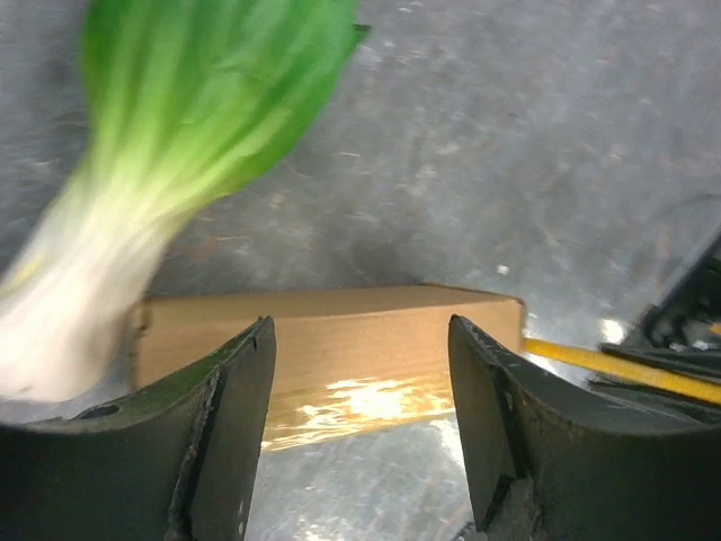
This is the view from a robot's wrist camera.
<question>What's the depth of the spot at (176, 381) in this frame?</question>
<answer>93 millimeters</answer>
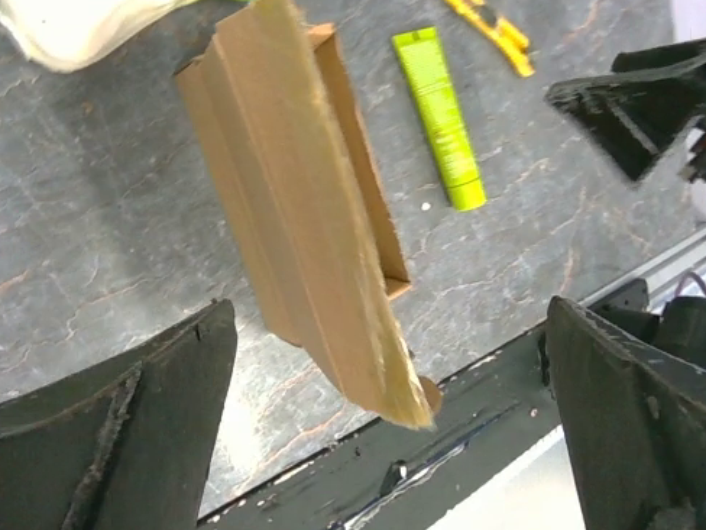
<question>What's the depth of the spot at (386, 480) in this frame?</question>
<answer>463 millimeters</answer>
